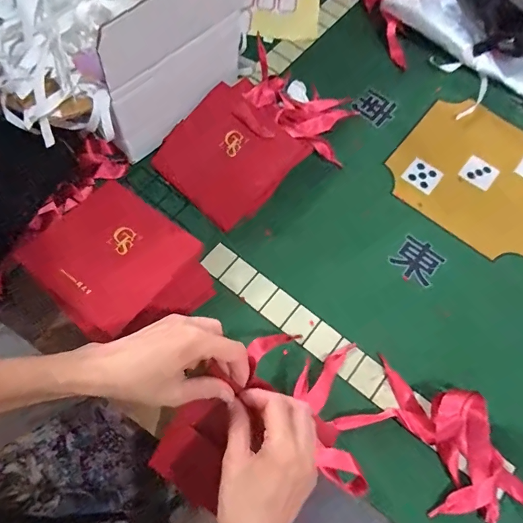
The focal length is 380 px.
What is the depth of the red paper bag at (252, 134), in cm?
49.9
